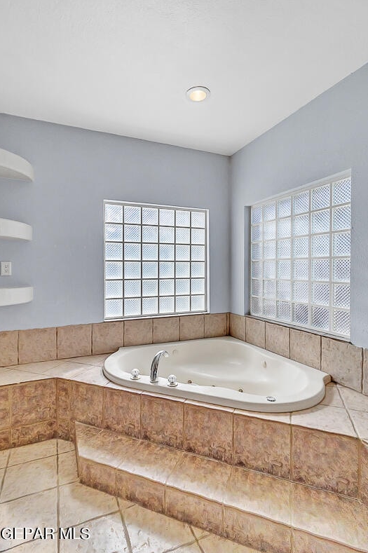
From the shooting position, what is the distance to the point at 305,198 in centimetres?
229

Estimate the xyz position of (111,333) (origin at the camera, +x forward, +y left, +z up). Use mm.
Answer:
(2618, 651, -519)

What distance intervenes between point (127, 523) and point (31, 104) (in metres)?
2.70

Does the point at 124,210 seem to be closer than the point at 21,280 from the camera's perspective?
No

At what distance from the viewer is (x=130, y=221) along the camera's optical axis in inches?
110

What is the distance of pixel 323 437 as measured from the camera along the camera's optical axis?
1393 mm

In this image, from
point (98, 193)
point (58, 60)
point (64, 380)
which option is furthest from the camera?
point (98, 193)

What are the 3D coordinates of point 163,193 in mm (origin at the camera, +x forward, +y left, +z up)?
(2833, 197, 811)

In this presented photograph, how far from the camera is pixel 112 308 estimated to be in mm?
2727

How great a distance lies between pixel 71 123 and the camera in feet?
7.96

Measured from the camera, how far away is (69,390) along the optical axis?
204 centimetres

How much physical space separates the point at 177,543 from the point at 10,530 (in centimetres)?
79

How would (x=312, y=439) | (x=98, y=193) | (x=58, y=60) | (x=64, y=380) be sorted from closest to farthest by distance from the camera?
(x=312, y=439) → (x=58, y=60) → (x=64, y=380) → (x=98, y=193)

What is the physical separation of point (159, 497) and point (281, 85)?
8.34 feet

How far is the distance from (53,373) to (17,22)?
6.88 ft

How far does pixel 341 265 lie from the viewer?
6.49ft

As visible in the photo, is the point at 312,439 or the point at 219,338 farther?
the point at 219,338

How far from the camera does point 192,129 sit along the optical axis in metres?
2.52

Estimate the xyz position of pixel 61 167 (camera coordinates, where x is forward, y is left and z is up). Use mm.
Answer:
(2451, 1032, 919)

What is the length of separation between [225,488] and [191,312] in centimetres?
174

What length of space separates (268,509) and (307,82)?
7.92ft

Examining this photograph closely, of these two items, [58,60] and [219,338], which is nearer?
[58,60]

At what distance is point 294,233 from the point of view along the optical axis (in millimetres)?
2401
